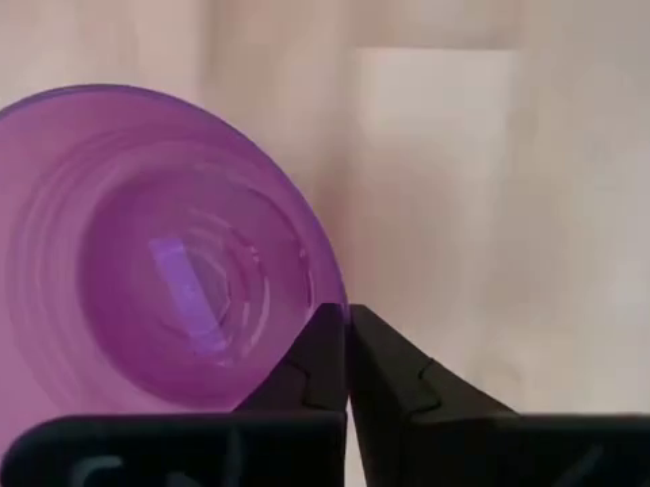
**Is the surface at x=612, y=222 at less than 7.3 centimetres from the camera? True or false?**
false

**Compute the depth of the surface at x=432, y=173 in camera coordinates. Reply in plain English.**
In this image, the depth of the surface at x=432, y=173 is roughly 13.1 centimetres.

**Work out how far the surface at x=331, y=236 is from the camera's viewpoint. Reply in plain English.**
The surface at x=331, y=236 has a depth from the camera of 13.9 centimetres.

